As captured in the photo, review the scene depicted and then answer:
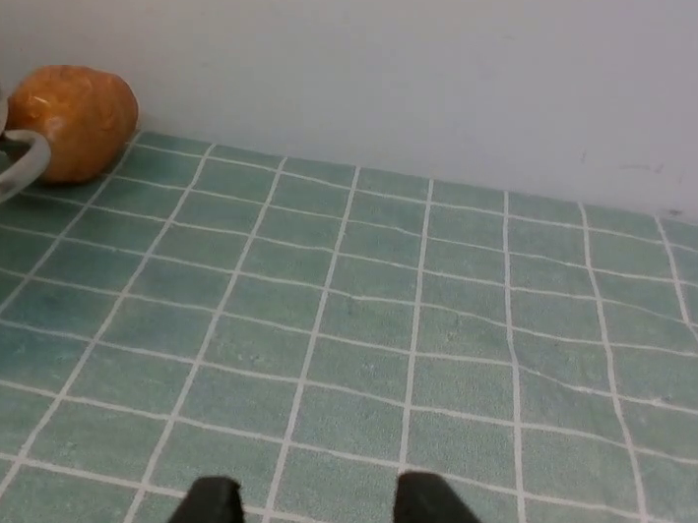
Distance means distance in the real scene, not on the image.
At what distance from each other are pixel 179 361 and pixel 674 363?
25.0 cm

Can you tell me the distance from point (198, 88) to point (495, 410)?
1.002 ft

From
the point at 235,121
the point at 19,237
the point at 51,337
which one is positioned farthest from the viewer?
the point at 235,121

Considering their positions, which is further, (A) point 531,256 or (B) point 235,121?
(B) point 235,121

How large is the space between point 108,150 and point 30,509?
10.30 inches

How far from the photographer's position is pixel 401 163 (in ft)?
1.99

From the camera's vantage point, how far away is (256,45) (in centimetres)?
57.0

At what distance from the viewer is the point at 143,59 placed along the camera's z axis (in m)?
0.58

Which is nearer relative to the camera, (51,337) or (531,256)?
(51,337)

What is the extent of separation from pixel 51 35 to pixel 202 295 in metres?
0.24

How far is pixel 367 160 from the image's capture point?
60.7 centimetres

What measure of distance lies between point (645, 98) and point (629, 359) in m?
0.19

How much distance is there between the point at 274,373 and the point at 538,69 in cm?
27.6

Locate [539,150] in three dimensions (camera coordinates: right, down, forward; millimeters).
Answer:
(123, -71, 595)

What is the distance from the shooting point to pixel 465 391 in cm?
41.7

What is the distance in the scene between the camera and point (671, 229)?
59.9cm

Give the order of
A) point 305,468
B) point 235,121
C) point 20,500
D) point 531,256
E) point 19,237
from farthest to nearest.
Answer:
point 235,121 > point 531,256 > point 19,237 > point 305,468 > point 20,500

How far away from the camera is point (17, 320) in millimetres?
408

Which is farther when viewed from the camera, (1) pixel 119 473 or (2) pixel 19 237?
(2) pixel 19 237

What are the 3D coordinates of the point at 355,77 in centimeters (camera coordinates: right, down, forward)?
(0.4, -11.7, 57.7)

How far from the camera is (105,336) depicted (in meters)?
0.41

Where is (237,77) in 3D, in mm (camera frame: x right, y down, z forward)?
(-72, -120, 583)

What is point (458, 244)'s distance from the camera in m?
0.54
